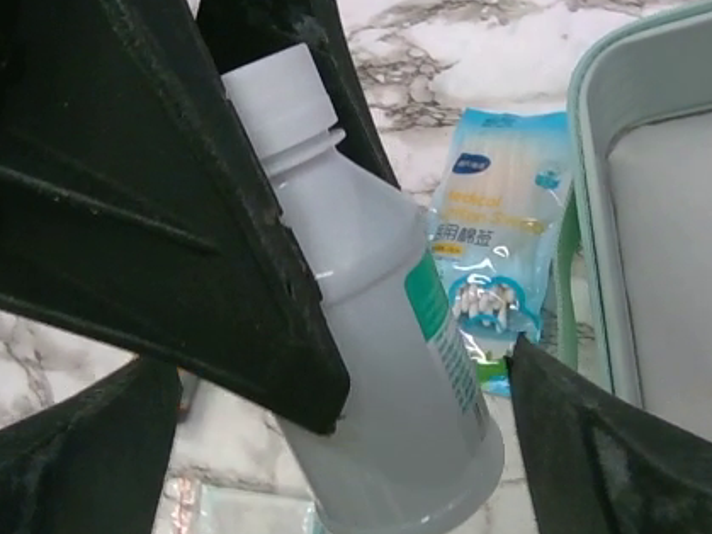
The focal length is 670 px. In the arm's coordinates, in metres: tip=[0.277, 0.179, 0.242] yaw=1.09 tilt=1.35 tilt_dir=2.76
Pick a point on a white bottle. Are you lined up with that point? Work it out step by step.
White bottle: at (410, 463)
Going straight down, the gripper lands at: (344, 358)
Offset right in the picture: about 0.016 m
Offset up in the picture: about -0.024 m
Picture right, in the arm's axes = (cos(yaw), sin(yaw)) = (cos(1.09), sin(1.09)) = (0.462, 0.887)
Picture up, in the arm's axes = (-sin(yaw), cos(yaw)) = (-0.887, 0.462)
Move = offset right * picture right + offset up * picture up = 0.016 * (0.462, 0.887) + (-0.024) * (-0.887, 0.462) = (0.029, 0.003) m
Target = tip + move = (0.277, 0.179) + (0.029, 0.003) = (0.306, 0.182) m
Distance to move = sqrt(0.029^2 + 0.003^2) = 0.029 m
Lined up (within 0.02 m)? 0.029 >= 0.02, so no
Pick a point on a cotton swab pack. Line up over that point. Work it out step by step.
Cotton swab pack: at (497, 206)
Going straight down, the gripper lands at: (344, 358)
Offset right in the picture: about -0.007 m, ignoring height (the point only appears right of the landing spot because of the viewpoint)
Offset up in the picture: about 0.156 m
Picture right, in the arm's axes = (cos(yaw), sin(yaw)) = (cos(1.09), sin(1.09)) = (0.462, 0.887)
Picture up, in the arm's axes = (-sin(yaw), cos(yaw)) = (-0.887, 0.462)
Move = offset right * picture right + offset up * picture up = -0.007 * (0.462, 0.887) + 0.156 * (-0.887, 0.462) = (-0.142, 0.066) m
Target = tip + move = (0.277, 0.179) + (-0.142, 0.066) = (0.135, 0.245) m
Distance to move = sqrt((-0.142)^2 + 0.066^2) = 0.157 m
Already lined up (within 0.02 m)? 0.157 >= 0.02, so no
